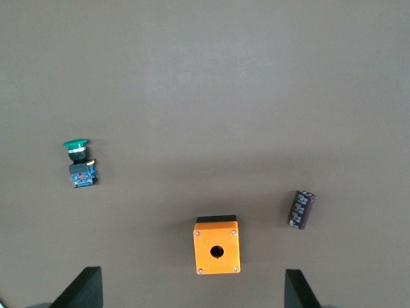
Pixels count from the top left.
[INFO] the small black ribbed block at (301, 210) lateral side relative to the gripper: right
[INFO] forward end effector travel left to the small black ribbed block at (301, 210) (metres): 0.35
